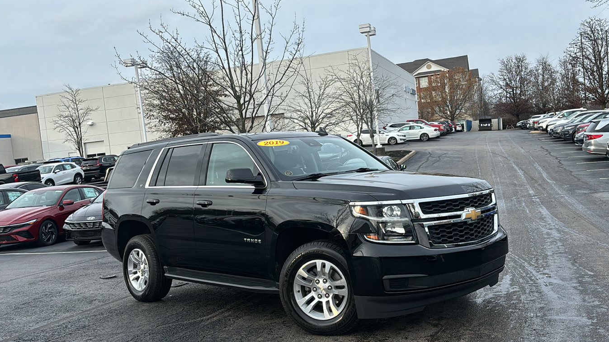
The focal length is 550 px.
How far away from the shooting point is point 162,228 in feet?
21.2

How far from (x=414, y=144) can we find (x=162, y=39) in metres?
31.8

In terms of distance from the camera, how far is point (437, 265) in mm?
4537

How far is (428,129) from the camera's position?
47.4 metres

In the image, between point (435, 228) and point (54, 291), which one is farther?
point (54, 291)

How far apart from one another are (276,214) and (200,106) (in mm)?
9303

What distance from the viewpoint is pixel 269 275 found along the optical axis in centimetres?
535

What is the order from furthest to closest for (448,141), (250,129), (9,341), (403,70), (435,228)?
(403,70)
(448,141)
(250,129)
(9,341)
(435,228)

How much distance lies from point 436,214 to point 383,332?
119 centimetres

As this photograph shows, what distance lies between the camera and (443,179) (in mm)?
5122

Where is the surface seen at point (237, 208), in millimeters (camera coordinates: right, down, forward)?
(-676, 381, 5570)

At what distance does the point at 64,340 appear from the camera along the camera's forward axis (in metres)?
5.51

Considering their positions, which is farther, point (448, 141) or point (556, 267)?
point (448, 141)

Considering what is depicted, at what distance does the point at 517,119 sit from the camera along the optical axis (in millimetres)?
77719

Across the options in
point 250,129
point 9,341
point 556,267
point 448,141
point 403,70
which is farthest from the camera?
point 403,70

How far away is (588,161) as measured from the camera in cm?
2298

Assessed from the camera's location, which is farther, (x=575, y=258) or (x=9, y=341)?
(x=575, y=258)

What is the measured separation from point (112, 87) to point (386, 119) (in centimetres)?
2723

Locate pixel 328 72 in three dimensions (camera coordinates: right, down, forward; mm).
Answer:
(2026, -8130, 45962)

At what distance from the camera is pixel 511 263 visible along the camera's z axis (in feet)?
23.8

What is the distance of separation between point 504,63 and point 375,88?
44126 millimetres

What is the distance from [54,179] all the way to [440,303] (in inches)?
1297

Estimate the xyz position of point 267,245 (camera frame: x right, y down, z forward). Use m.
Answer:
(-0.35, 0.70, 5.27)
